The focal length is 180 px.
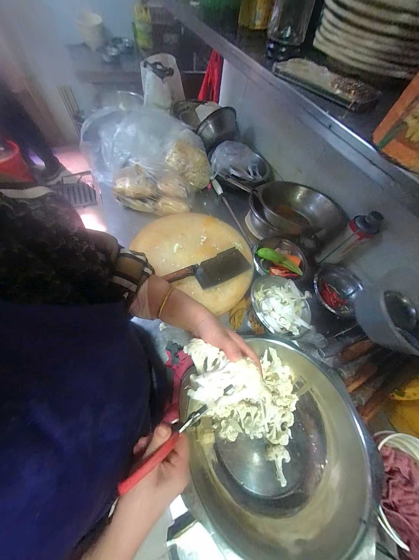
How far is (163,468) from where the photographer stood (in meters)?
0.24

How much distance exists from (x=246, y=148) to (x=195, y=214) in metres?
0.42

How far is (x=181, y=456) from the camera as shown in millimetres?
260

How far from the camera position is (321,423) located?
0.43 metres

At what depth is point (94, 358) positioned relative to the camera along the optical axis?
0.21 m

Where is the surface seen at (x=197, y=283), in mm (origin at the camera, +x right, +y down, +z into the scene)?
(-39, 10, 572)

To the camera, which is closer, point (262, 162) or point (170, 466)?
point (170, 466)

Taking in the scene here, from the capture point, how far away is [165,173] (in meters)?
0.70

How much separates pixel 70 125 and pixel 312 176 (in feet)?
8.37

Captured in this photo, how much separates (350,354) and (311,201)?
535mm

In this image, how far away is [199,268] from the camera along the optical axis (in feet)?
1.93

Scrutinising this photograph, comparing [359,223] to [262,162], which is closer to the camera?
[359,223]

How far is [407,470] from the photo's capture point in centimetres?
39.2

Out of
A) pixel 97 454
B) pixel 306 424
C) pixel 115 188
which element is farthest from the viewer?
pixel 115 188

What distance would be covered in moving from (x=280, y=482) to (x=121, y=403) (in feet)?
1.29

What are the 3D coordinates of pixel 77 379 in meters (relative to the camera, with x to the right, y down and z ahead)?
(-0.134, 0.101, 0.186)

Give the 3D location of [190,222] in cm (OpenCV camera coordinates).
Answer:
(-7.2, -21.1, 67.4)

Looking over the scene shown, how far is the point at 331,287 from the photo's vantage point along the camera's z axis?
690 millimetres

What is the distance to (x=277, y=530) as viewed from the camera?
29.4 centimetres

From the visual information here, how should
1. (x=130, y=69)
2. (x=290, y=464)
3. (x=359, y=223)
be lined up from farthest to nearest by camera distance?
(x=130, y=69) → (x=359, y=223) → (x=290, y=464)

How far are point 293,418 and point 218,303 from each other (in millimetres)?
331

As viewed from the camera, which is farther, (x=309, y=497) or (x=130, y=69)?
(x=130, y=69)

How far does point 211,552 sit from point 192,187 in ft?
3.40
